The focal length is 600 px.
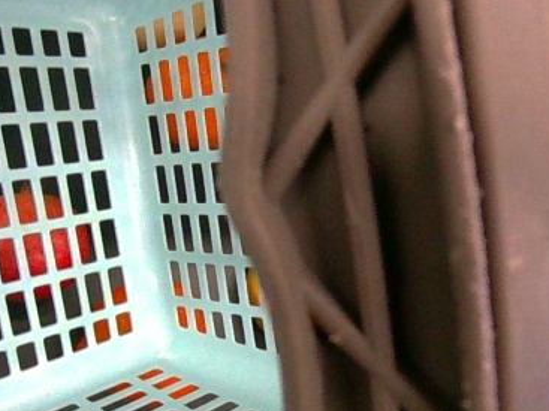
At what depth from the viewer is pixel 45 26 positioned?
1.016ft

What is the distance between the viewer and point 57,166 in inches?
12.26

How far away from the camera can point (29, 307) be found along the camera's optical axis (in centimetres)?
30.4

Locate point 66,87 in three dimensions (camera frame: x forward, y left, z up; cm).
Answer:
(31.4, 10.0, 5.7)

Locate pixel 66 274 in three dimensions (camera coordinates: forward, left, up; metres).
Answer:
(0.312, 0.103, -0.035)

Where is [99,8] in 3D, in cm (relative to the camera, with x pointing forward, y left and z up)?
(31.6, 8.5, 9.6)

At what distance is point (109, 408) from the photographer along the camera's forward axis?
0.967ft

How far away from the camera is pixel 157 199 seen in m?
0.327

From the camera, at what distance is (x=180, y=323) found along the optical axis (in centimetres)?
33.4

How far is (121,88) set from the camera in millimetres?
324

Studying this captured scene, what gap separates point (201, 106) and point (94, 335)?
0.433ft

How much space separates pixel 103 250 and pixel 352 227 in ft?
0.889

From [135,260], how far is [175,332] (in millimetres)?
45

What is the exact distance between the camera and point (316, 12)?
0.231ft

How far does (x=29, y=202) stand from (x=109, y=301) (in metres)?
0.064

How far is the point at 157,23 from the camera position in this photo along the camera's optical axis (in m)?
0.302

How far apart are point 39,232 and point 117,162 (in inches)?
2.06

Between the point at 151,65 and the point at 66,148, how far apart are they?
6.2 cm
